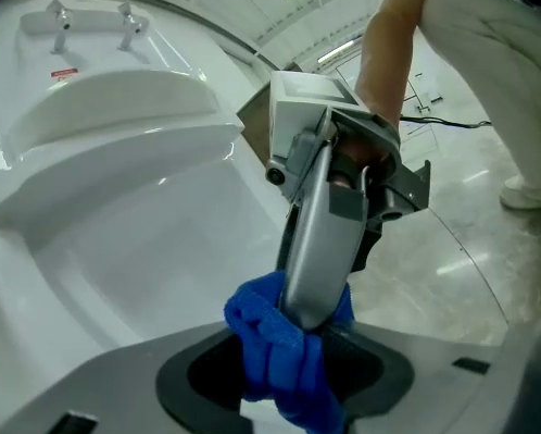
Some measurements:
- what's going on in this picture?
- a gripper is holding a blue cloth next to a white basin with taps, while a person's arm reaches in and their leg shows on the right.
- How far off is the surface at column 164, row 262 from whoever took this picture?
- 26.9cm
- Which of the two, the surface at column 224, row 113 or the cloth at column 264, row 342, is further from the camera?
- the surface at column 224, row 113
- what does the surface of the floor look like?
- shiny, with mottled grey patches
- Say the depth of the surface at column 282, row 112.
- 9.6cm
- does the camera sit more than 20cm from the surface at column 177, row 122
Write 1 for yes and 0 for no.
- 0
